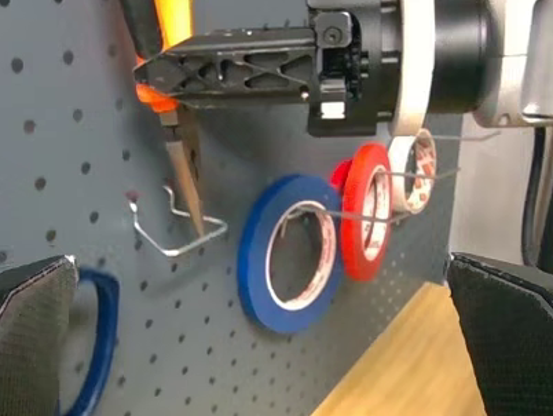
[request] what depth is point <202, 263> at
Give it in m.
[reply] 0.313
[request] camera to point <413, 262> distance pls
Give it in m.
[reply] 0.642
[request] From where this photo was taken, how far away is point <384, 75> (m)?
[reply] 0.209
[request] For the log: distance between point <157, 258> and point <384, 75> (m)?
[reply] 0.146
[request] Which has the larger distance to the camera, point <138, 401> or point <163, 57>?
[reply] point <138, 401>
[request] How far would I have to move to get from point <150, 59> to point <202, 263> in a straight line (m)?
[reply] 0.136
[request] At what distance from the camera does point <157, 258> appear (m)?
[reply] 0.281
